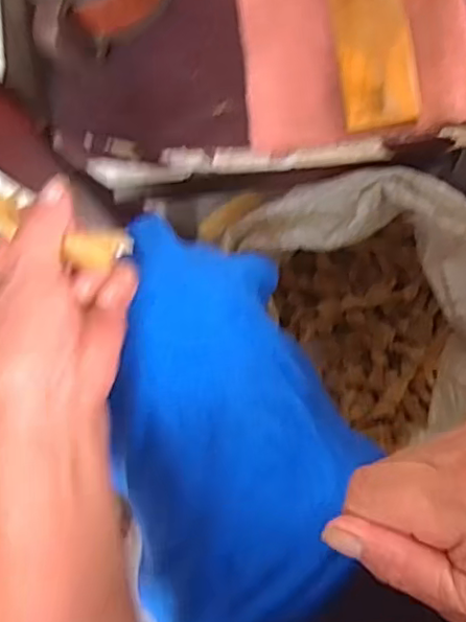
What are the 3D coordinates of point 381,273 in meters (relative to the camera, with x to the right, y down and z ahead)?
(0.175, -0.045, 0.750)

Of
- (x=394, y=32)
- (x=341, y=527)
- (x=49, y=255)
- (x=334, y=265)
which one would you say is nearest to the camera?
(x=341, y=527)

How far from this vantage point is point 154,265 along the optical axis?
408mm

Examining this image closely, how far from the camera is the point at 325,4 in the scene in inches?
16.89

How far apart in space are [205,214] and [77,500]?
0.628 metres

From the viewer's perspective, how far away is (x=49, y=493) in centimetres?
32.5

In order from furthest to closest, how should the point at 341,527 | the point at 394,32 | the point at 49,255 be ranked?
the point at 394,32, the point at 49,255, the point at 341,527

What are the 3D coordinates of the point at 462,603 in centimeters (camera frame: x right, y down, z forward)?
(7.8, 9.8, 22.0)

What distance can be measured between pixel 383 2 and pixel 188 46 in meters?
0.137

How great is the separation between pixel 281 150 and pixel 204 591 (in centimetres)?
28.3

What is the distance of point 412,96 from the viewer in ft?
1.301

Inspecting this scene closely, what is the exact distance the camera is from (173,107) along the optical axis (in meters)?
0.452

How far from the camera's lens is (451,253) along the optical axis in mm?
565

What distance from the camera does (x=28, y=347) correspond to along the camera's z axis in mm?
324

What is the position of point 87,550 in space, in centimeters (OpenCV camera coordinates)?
(-6.9, 11.4, 33.1)

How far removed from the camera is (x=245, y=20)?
43.7 centimetres

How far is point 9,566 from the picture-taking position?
0.316m

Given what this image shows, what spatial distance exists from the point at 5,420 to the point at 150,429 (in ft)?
0.336

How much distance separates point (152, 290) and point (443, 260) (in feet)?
0.973

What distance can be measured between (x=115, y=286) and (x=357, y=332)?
0.450m

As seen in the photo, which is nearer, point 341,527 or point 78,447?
point 341,527

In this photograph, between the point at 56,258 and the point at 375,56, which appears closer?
the point at 56,258

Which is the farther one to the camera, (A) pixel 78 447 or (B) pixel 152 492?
(B) pixel 152 492
